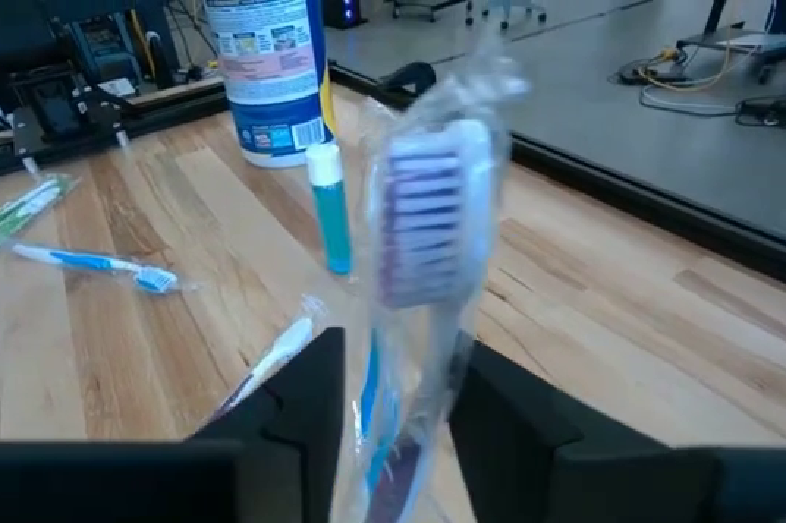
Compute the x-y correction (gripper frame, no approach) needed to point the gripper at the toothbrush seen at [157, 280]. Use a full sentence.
To line the gripper up with the toothbrush seen at [157, 280] in its own frame, it should move 15.5 cm to the left and 8.2 cm down.
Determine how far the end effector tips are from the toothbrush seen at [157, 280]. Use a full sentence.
From the fingertips, the distance to the toothbrush seen at [157, 280] comes to 29.5 cm.
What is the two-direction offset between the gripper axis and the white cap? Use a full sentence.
The lateral and vertical move bringing the gripper in line with the white cap is 2.6 cm to the left and 1.5 cm up.
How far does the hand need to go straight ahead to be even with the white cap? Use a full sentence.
The axial distance from the jaws to the white cap is 21.4 cm.
